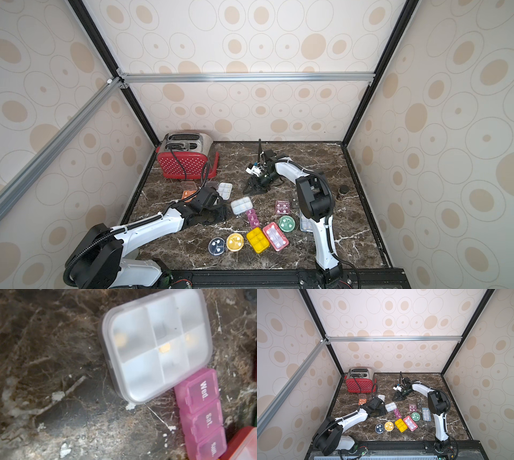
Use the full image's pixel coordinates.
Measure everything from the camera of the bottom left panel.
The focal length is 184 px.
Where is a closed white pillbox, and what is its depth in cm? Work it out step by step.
Position in the image: (156, 341)
Opposite edges: (143, 297), (174, 386)
Span in pixels = sqrt((174 - 143)^2 + (386 - 297)^2) = 94 px
True span ≈ 7.2 cm
Distance = focal length * true span / span in pixels = 184 * 7.2 / 94 = 14.1 cm
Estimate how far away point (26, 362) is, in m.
0.120
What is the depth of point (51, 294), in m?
0.123
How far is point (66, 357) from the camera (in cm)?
13.2
